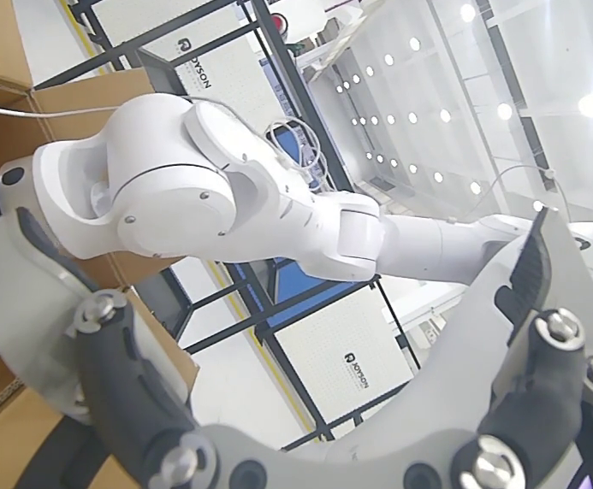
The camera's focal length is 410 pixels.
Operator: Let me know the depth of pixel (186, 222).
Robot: 268 mm.
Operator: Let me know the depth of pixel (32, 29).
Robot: 2098 mm.
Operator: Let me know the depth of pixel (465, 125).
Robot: 6084 mm.
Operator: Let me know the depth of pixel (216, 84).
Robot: 3070 mm.
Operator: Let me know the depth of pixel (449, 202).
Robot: 7011 mm.
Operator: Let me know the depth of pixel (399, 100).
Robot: 6935 mm.
